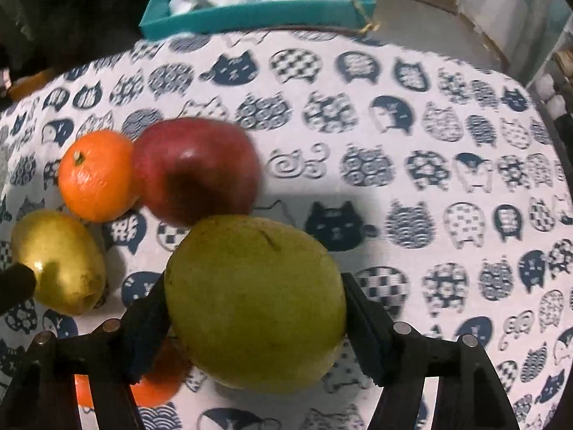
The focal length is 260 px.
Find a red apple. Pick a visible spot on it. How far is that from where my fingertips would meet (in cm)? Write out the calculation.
Where the fingertips would meet: at (258, 281), depth ≈ 12.9 cm
Red apple: at (195, 170), depth ≈ 11.1 cm
Forward = object depth - fingertip depth = 11.1 - 12.9 = -1.8 cm
Right of the fingertips ≈ -2.8 cm
Down from the fingertips ≈ -5.4 cm
Total distance = √(forward² + right² + down²) = √((-1.8)² + (-2.8)² + (-5.4)²) = 6.3 cm
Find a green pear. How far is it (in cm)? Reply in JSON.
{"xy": [255, 301], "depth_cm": 7.2}
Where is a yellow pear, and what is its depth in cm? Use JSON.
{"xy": [58, 261], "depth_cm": 10.9}
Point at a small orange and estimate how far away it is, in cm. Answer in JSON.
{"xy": [152, 382], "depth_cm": 10.0}
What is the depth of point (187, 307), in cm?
7.8
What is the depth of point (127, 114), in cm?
19.3
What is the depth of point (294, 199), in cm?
16.7
